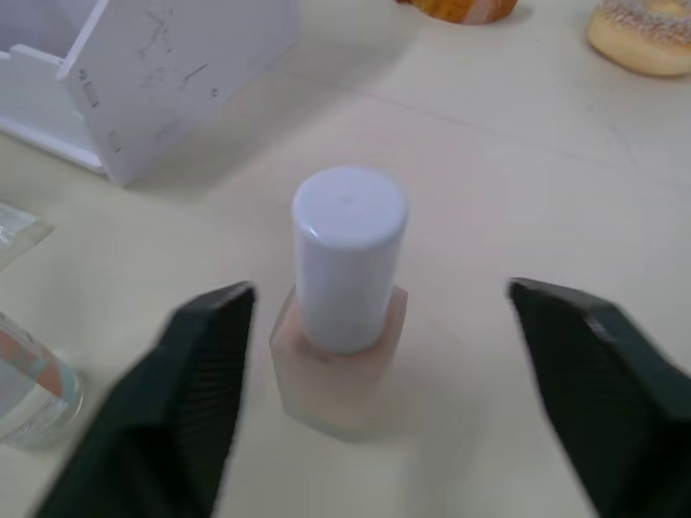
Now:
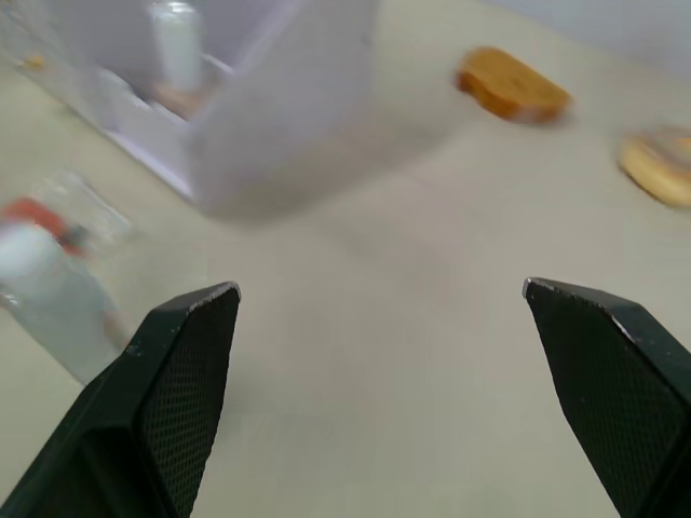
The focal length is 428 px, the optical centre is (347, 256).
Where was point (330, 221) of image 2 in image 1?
[287, 165]
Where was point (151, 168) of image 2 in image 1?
[45, 146]
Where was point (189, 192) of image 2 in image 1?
[100, 164]
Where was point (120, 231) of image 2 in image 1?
[19, 230]
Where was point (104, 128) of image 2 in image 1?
out of view
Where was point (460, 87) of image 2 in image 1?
[401, 1]
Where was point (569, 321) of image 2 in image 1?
on the gripper
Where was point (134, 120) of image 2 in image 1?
[0, 82]
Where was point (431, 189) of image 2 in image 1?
[394, 108]
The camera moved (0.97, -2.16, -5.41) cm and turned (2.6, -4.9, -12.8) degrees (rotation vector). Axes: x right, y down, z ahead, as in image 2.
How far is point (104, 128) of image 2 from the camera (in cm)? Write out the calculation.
Match in image 1: out of view, so can't triangulate
Estimated depth ≈ 32.4 cm
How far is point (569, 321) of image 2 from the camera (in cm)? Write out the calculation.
Match in image 1: it moves with the camera, so can't triangulate
Estimated depth ≈ 8.4 cm
